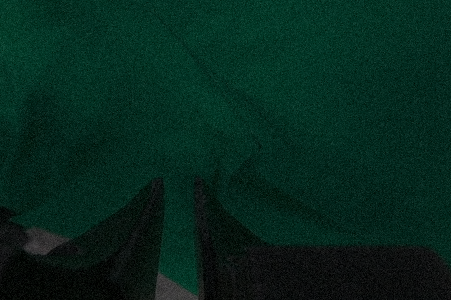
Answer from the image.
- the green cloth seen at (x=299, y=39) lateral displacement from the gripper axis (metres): right by 0.053
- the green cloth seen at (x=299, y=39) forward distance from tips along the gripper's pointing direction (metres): 0.054
